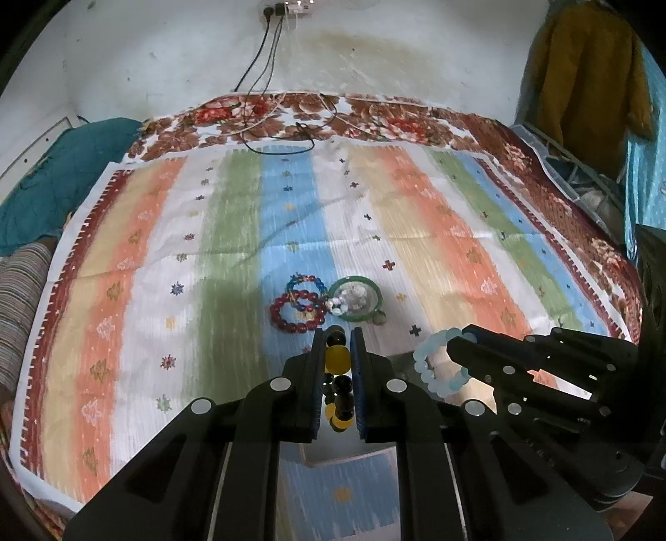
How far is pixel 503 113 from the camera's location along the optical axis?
0.90 meters

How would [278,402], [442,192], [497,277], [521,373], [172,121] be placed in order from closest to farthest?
[278,402] < [521,373] < [497,277] < [442,192] < [172,121]

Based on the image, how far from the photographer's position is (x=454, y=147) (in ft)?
2.55

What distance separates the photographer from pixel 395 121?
2.551 feet

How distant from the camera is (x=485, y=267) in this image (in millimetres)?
430

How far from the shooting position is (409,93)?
832mm

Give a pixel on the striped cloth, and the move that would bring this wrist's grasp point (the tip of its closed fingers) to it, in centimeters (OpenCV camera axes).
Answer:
(416, 208), offset (16.7, -17.4, 37.8)

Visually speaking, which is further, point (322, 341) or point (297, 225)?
point (297, 225)

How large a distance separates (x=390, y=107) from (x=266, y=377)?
97.3 centimetres

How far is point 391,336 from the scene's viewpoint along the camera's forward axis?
32.4cm

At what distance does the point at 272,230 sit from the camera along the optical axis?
16.72 inches

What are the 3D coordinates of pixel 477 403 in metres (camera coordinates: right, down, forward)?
(0.044, 0.041, 0.065)

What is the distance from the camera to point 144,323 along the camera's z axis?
282 mm

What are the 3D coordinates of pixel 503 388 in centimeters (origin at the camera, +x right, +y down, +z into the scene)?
(8.3, 5.7, 9.9)

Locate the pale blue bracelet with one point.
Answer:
(433,366)

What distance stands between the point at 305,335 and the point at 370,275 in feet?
0.44

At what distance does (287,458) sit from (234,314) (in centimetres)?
19.4

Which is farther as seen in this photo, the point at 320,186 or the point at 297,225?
the point at 320,186

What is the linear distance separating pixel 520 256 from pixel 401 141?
1.693ft
